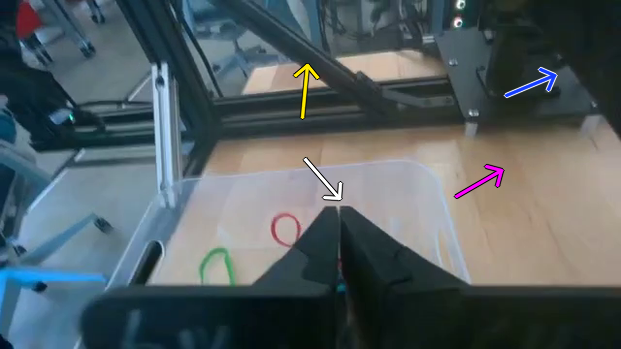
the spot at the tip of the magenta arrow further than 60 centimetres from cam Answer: no
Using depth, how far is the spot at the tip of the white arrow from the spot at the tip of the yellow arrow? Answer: The vector from the spot at the tip of the white arrow to the spot at the tip of the yellow arrow has a length of 13.3 centimetres.
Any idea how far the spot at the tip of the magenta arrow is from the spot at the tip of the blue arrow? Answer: The distance of the spot at the tip of the magenta arrow from the spot at the tip of the blue arrow is about 13.5 centimetres.
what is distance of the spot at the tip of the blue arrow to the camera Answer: The spot at the tip of the blue arrow lies at roughly 32.5 centimetres from the camera.
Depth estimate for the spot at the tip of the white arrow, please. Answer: In camera coordinates, the spot at the tip of the white arrow has a depth of 29.7 centimetres.
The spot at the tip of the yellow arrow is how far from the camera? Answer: In this image, the depth of the spot at the tip of the yellow arrow is roughly 30.7 centimetres.
